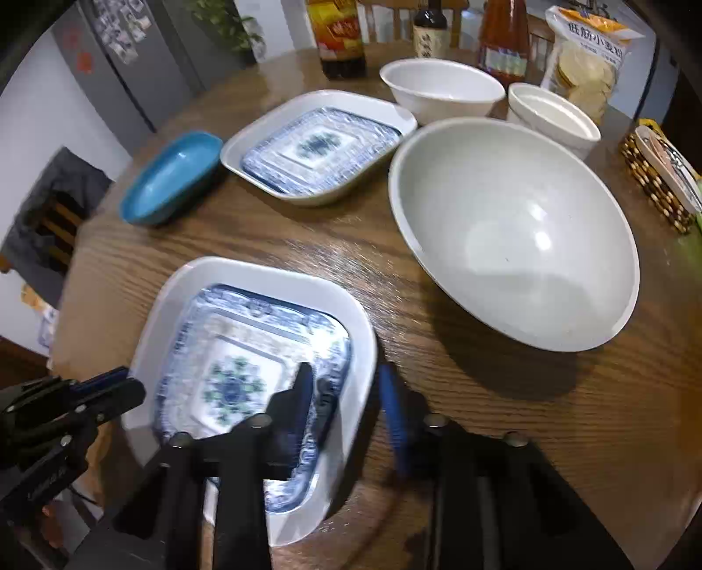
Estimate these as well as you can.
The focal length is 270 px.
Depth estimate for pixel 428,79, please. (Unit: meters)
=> Depth: 0.210 meters.
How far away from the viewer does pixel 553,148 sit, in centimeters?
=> Around 11.3 centimeters.
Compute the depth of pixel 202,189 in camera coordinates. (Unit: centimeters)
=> That's 21.3 centimeters.
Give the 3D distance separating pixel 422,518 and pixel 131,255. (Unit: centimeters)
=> About 32.4 centimeters apart.
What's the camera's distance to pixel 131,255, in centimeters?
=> 20.9 centimeters from the camera.
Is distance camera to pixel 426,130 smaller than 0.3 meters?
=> yes
